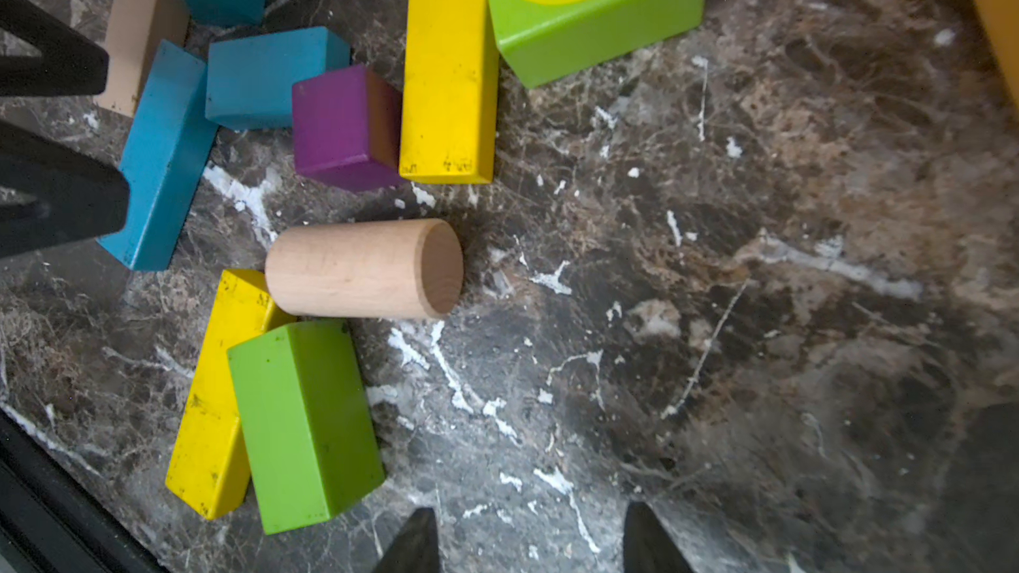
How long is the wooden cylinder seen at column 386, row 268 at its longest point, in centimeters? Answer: 6.5 cm end to end.
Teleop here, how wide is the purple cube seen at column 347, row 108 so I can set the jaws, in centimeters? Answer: roughly 3.4 cm
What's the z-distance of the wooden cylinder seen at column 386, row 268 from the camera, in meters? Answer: It's roughly 0.133 m from the lens.
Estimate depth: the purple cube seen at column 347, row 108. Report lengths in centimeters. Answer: It's roughly 13.9 cm from the lens.
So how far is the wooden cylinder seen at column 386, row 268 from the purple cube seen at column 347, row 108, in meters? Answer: My estimate is 0.050 m.
